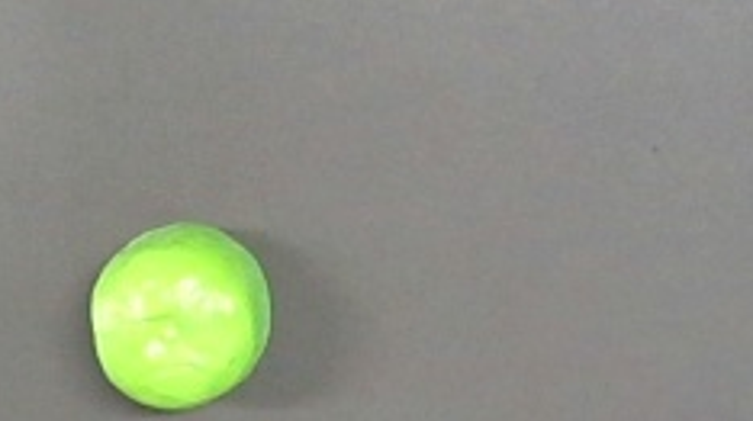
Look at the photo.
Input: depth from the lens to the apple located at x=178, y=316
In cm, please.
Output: 49.7 cm
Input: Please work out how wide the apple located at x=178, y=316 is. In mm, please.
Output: 76 mm
